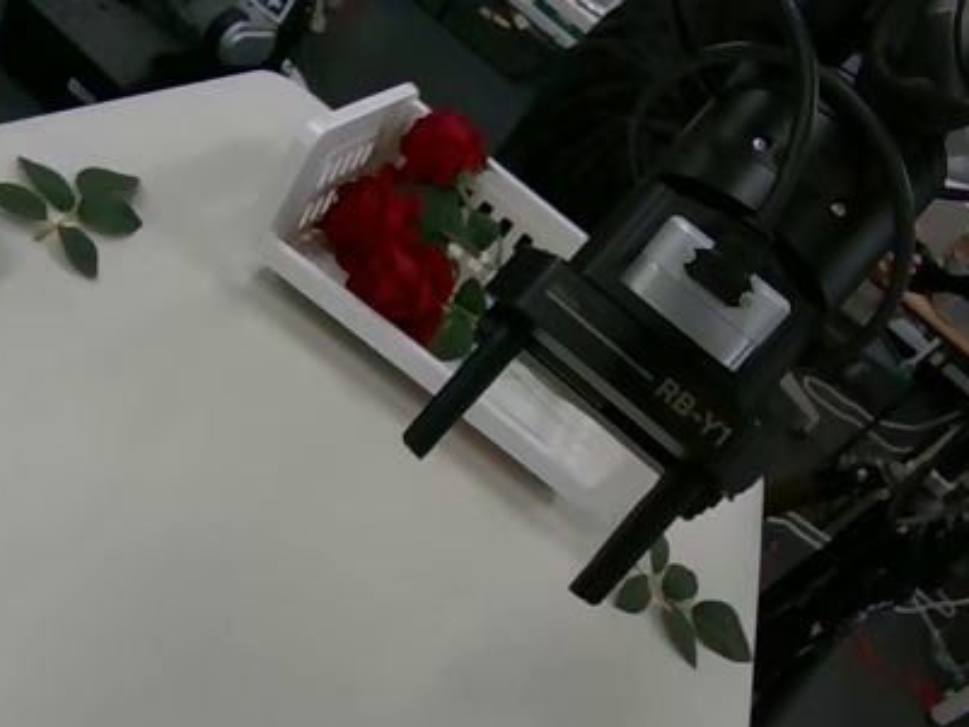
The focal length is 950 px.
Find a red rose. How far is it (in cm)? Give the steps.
Location: (441, 146)
Endpoints: (402, 149), (484, 149)
Size in pixels = 484 - 402 = 82 px
True size ≈ 7.3 cm
Distance from the camera = focal length * true size / size in pixels = 950 * 7.3 / 82 = 84.6 cm
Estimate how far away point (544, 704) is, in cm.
61.2
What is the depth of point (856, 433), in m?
3.917
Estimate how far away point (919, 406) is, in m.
4.518
